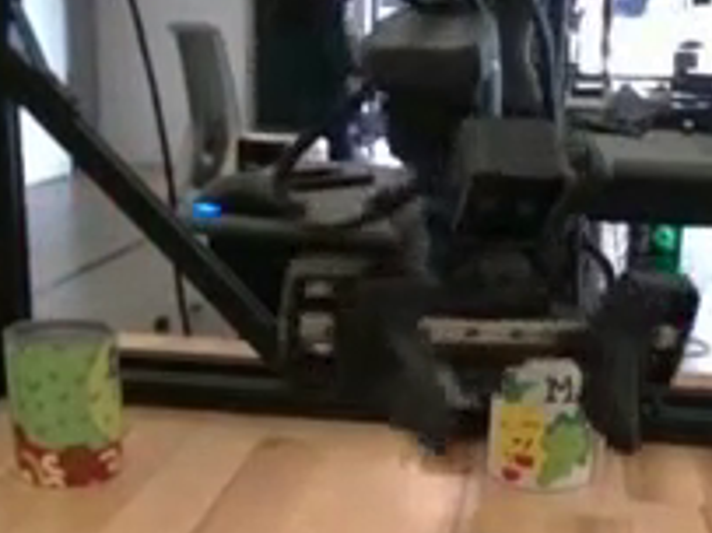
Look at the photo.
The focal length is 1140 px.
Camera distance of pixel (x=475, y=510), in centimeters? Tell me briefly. Along the camera's viewing axis, pixel (x=475, y=510) is 62.1 cm out.
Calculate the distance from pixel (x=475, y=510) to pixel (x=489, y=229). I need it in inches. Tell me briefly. The estimated distance from pixel (x=489, y=229) to pixel (x=475, y=510) is 7.9 in.
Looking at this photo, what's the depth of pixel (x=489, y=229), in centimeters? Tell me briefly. The z-distance from the camera to pixel (x=489, y=229) is 48.8 cm.
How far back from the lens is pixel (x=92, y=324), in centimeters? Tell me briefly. The z-distance from the camera to pixel (x=92, y=324) is 67.6 cm.
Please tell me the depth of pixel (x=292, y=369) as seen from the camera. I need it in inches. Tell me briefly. In this image, the depth of pixel (x=292, y=369) is roughly 19.5 in.
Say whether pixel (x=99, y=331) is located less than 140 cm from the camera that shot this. yes
